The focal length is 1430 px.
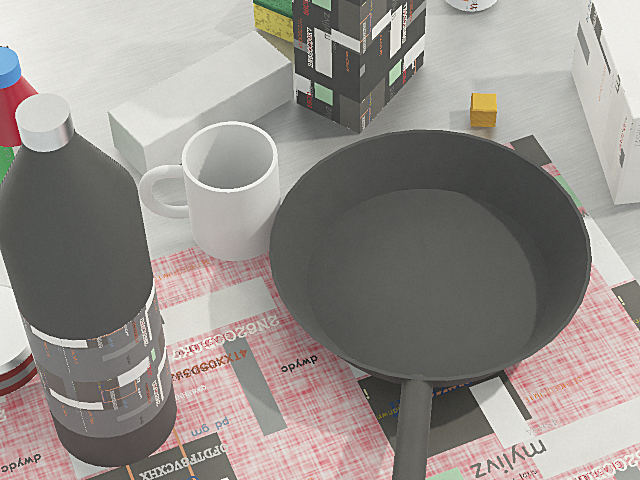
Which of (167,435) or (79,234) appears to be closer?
(79,234)

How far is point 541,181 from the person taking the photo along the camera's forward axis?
3.650 feet

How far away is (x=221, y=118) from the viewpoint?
46.60 inches

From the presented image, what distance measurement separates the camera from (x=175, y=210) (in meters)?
1.121

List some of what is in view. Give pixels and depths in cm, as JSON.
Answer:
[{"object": "block", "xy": [201, 101], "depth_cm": 117.2}, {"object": "pan", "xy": [429, 264], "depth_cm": 110.8}]

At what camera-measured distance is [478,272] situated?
1.102 metres

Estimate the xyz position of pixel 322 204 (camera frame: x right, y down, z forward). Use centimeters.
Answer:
(0.2, -2.8, 112.7)

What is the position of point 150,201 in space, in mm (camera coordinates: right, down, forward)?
(-131, -30, 1108)

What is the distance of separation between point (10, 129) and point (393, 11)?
0.319 m

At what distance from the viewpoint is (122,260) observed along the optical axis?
84.9cm

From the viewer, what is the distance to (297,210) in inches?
43.57

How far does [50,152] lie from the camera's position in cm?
79.5

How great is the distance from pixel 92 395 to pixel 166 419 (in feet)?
0.280

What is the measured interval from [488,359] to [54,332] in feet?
1.099

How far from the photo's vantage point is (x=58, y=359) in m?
0.906

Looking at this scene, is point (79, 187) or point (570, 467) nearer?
point (79, 187)

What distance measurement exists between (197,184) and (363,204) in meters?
0.153

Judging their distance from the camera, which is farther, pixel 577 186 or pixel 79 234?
pixel 577 186
